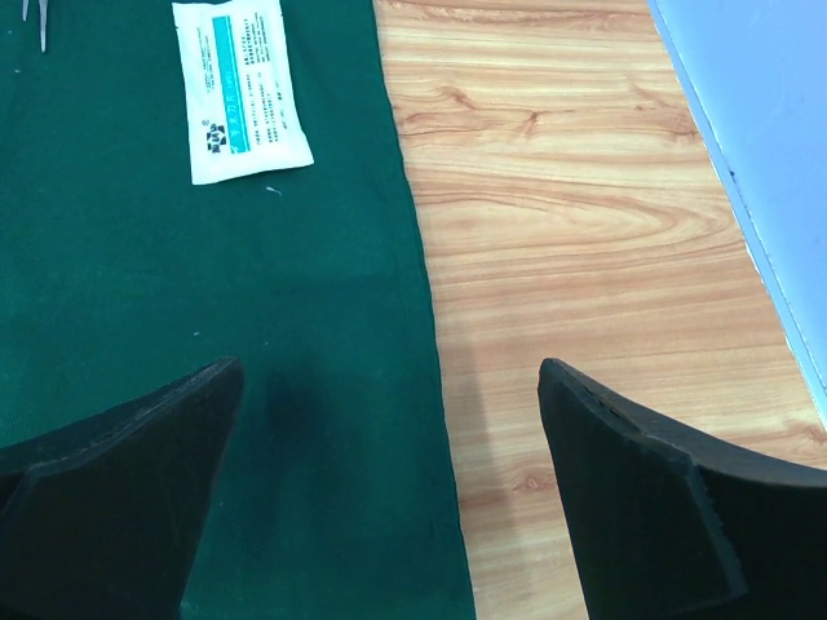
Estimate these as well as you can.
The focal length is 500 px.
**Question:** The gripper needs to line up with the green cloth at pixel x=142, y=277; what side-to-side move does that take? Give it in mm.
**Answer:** 91 mm to the left.

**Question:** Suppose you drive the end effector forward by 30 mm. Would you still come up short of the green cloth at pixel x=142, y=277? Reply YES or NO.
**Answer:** YES

